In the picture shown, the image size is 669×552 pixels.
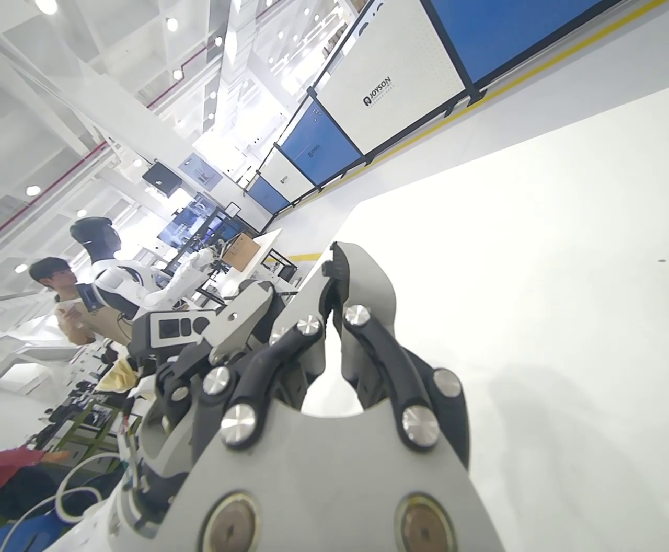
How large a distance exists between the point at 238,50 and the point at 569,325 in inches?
231.00

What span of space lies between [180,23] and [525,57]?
16.464ft

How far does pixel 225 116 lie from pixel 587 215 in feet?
19.887

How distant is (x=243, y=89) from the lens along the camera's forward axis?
15.345 feet

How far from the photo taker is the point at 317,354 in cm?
8.5

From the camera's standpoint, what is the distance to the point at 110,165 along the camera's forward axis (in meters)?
4.258

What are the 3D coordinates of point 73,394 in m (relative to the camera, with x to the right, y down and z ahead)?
(-3.602, 1.753, 3.105)

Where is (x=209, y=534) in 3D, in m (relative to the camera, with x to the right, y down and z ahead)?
(-0.025, 0.051, 0.044)

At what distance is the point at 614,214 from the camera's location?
0.694ft

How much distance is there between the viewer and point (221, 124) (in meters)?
4.849

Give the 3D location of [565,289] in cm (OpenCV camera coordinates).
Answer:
(19.7, 2.1, 20.5)

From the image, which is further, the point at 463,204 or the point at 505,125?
the point at 505,125

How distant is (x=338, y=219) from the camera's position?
8.463ft

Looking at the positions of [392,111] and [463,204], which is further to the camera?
[392,111]

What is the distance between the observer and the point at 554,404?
169mm

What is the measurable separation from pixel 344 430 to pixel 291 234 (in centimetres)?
367.5

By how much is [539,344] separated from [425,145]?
2292mm

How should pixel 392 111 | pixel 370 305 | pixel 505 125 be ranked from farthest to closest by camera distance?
pixel 392 111
pixel 505 125
pixel 370 305

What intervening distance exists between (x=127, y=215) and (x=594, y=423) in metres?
6.140

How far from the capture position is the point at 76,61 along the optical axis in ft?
10.686

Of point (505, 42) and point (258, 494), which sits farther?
point (505, 42)

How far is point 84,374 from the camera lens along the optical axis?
3.177 m

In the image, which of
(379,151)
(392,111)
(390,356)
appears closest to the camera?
(390,356)
